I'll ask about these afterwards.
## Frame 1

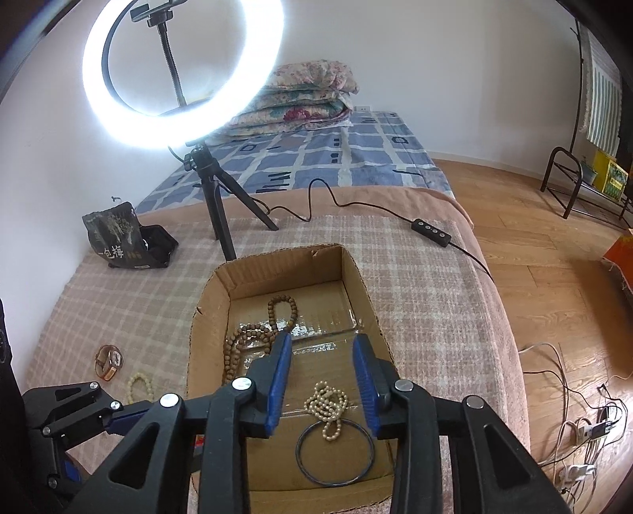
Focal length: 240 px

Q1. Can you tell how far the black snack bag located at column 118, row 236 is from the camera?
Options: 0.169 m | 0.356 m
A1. 0.356 m

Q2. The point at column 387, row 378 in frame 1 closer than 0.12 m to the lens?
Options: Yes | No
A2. Yes

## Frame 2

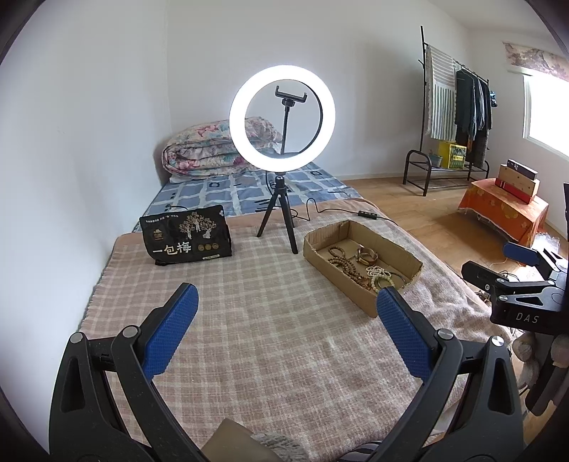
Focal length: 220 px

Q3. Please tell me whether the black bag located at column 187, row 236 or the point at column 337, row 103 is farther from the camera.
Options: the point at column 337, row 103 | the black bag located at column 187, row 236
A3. the point at column 337, row 103

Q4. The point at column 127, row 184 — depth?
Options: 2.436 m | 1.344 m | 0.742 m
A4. 0.742 m

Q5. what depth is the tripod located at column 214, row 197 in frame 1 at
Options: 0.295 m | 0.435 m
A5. 0.295 m

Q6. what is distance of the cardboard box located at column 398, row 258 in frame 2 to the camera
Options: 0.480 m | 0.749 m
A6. 0.480 m

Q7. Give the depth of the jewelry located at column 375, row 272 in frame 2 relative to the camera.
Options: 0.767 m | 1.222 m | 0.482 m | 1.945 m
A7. 0.482 m

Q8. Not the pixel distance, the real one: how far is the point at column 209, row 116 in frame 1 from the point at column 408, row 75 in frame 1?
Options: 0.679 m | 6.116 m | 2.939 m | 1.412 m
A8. 1.412 m

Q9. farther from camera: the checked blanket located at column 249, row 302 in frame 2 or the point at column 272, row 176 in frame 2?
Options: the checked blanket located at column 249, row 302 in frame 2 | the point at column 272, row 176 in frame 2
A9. the point at column 272, row 176 in frame 2

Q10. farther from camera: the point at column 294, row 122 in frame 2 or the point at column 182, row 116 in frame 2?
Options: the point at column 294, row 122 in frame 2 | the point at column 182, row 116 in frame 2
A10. the point at column 294, row 122 in frame 2

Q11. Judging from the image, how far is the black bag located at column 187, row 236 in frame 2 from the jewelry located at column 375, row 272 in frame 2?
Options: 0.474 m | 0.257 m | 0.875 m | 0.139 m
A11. 0.474 m

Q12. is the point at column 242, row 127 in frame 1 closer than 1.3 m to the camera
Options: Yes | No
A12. Yes

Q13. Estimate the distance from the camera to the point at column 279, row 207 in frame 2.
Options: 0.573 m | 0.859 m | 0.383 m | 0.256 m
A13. 0.859 m

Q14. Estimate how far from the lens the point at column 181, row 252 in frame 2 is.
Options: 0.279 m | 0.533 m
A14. 0.533 m

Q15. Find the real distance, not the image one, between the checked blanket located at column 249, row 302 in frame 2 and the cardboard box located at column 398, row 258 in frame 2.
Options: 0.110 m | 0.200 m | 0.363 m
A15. 0.363 m

